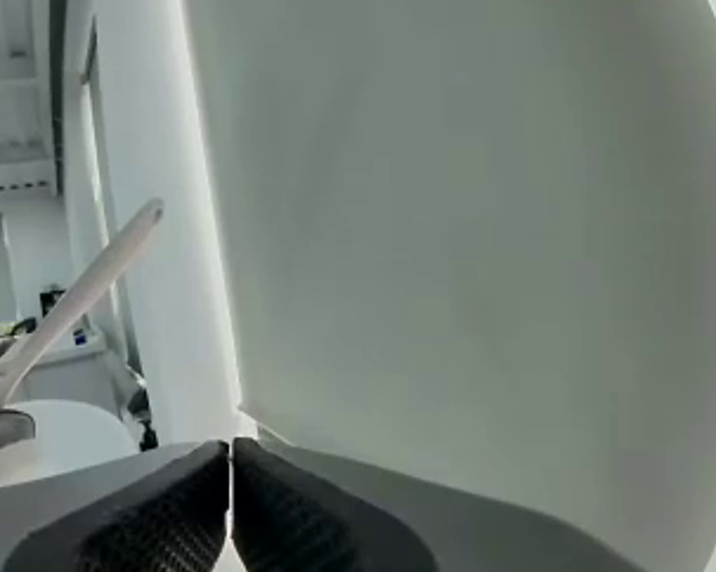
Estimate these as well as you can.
foreground pick, pixel 211,244 vs pixel 249,190	Pixel 249,190
d(pixel 180,31, pixel 294,327)	28.9 inches
farther from viewpoint pixel 551,211 vs pixel 168,62	Pixel 168,62
3D dist pixel 358,150 to pixel 168,62	23.1 inches
pixel 249,190–pixel 551,211 distance	18.7 inches
pixel 180,31 depth (from camera)	25.7 inches
